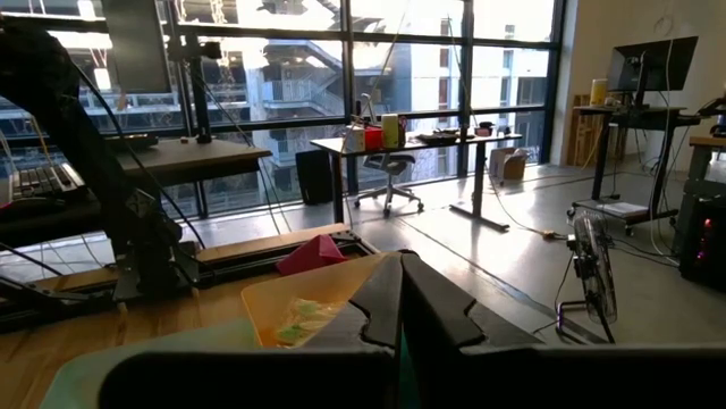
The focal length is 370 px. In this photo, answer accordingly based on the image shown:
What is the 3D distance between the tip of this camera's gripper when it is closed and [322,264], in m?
0.52

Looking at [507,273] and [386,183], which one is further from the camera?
[386,183]

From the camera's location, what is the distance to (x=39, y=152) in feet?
9.03

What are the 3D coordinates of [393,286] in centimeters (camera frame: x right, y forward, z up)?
(0.5, 8.1, -1.8)

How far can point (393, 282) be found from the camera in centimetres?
8.3

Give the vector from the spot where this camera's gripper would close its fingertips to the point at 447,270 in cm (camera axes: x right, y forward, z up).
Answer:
(49.8, 232.7, -42.9)

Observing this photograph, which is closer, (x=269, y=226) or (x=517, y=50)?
(x=269, y=226)

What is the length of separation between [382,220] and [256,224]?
3.654 ft

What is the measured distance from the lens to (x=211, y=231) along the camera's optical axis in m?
3.09

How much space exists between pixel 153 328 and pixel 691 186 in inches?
121.80

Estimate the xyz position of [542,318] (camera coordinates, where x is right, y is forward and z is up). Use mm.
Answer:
(892, 1896, -598)

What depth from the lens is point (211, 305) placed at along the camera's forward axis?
0.58 metres

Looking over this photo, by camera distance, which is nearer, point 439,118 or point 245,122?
point 245,122

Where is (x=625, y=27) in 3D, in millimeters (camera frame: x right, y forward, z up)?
(3120, 4454, 2148)

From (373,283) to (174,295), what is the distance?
639mm

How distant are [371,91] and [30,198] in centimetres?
319.5

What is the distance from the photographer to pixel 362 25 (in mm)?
3505

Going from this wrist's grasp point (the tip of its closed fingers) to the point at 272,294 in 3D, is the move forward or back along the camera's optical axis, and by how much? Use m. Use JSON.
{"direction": "forward", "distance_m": 0.406}

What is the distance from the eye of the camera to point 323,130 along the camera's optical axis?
3.63 metres

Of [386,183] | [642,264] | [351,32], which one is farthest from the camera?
[386,183]

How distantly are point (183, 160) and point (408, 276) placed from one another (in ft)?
3.82

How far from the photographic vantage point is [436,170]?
436.7 cm

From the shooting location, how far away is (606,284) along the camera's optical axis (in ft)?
5.02

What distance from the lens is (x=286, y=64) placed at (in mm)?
3341

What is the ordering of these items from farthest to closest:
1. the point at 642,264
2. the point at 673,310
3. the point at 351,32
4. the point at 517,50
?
the point at 517,50, the point at 351,32, the point at 642,264, the point at 673,310

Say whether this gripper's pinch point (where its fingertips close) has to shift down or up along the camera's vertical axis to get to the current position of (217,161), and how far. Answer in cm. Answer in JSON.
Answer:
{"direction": "up", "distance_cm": 14.6}

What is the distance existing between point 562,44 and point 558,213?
98.09 inches
